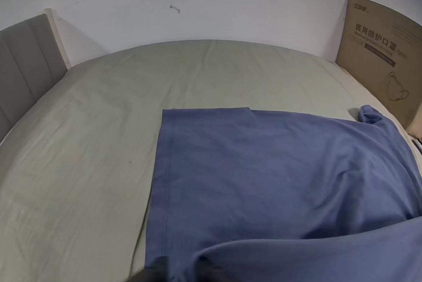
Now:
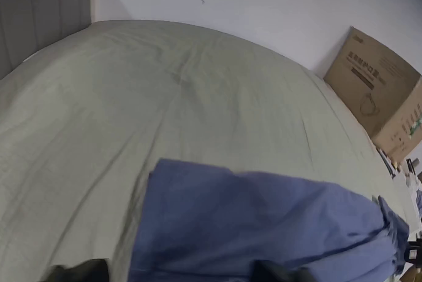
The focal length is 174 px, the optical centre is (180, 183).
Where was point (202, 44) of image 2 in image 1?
[185, 71]
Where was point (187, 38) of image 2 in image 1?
[165, 66]
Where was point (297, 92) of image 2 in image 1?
[324, 111]
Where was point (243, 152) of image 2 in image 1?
out of view
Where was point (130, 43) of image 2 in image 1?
[92, 103]
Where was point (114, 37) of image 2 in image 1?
[78, 93]
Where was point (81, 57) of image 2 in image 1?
[38, 146]
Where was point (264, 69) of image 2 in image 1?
[274, 85]
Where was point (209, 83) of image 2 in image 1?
[195, 165]
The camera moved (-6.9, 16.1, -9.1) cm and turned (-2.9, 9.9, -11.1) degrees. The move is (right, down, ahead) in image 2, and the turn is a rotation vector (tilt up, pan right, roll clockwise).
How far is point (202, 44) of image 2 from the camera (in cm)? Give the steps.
Match in image 1: (185, 71)
Lens distortion: too large to triangulate
Depth by eye ≈ 44.7 cm
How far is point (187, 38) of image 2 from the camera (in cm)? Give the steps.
Match in image 1: (165, 66)
Lens distortion: too large to triangulate
Depth by eye ≈ 47.1 cm
